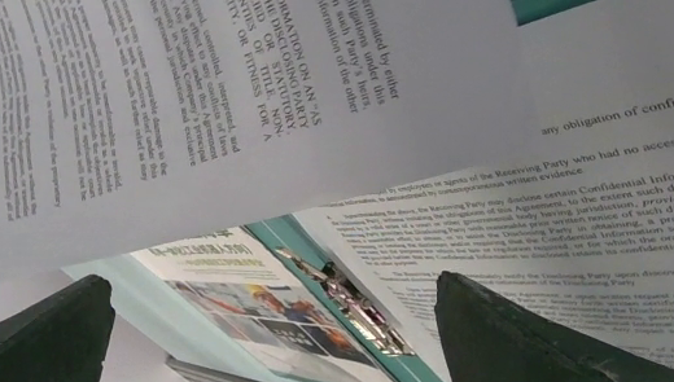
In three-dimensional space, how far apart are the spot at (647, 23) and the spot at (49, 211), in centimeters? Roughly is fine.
I get 21 cm.
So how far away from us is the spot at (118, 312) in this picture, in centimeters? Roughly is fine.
About 78 cm.
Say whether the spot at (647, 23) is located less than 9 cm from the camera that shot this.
no
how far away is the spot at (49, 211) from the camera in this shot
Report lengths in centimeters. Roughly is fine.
21 cm, roughly.
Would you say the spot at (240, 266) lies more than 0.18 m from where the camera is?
yes
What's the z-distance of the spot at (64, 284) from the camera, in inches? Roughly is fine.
Somewhere near 31 in.
